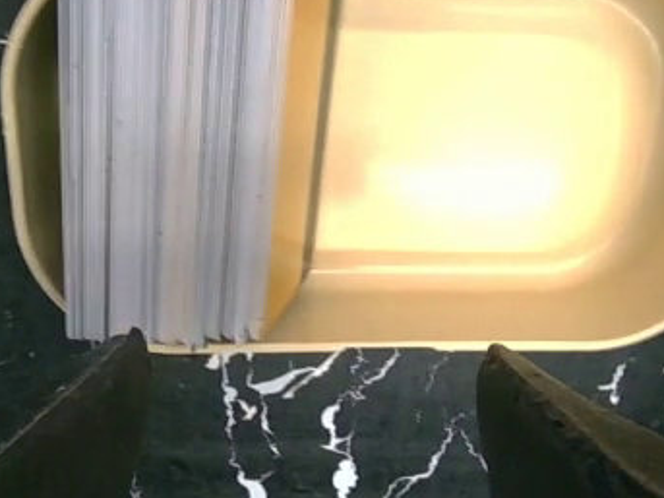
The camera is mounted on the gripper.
How far left or right should I steer the arm to line up with the smooth tan oval tray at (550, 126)? Answer in a sentence.
The left-right offset of the smooth tan oval tray with respect to the end effector is 2.8 inches to the right.

How far ahead along the tool axis is the smooth tan oval tray from the TCP? Answer in a sentence.
For the fingertips to be even with the smooth tan oval tray, the arm must advance 3.8 inches.

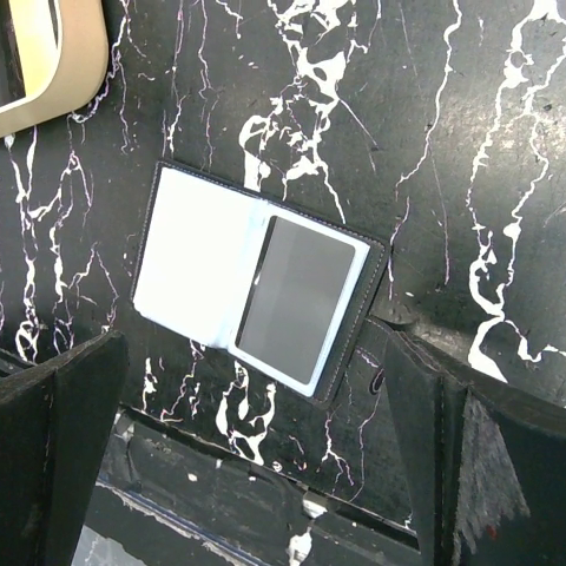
How far left or right should I steer the arm to line up with the smooth tan oval tray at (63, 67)? Answer in a sentence.
The left-right offset of the smooth tan oval tray with respect to the end effector is 4.6 inches to the left.

How far ahead along the tool axis is the smooth tan oval tray from the TCP? Answer in a sentence.
For the fingertips to be even with the smooth tan oval tray, the arm must advance 7.6 inches.

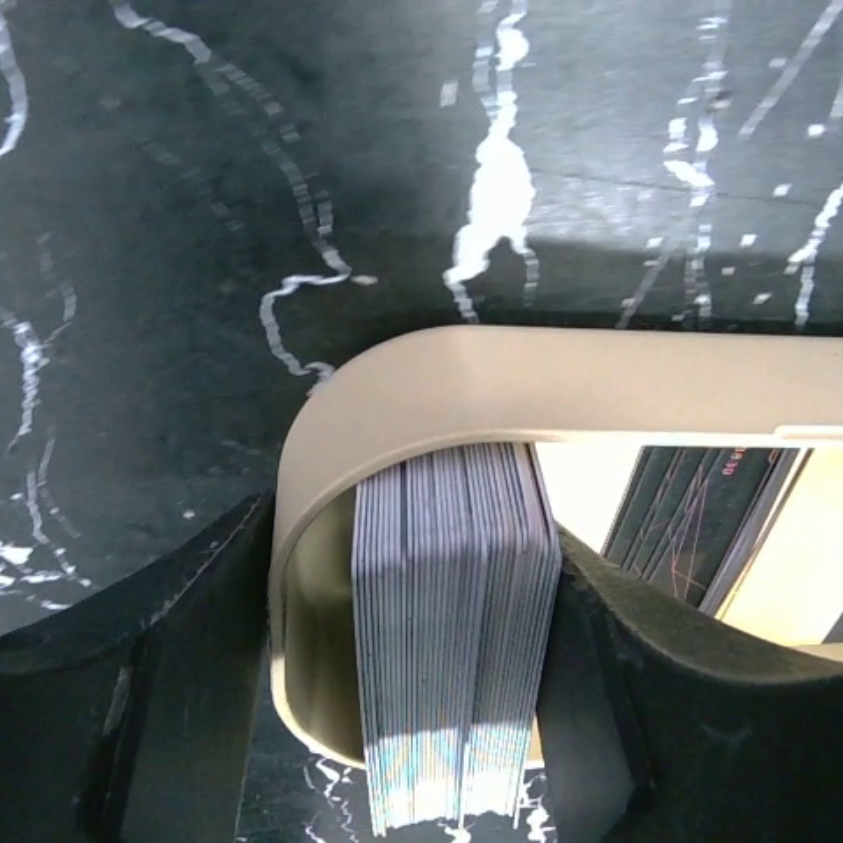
How far left or right should I steer the arm to line up with the ribbed grey card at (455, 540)? Answer in a sentence.
The left-right offset of the ribbed grey card with respect to the end effector is 0.4 inches to the right.

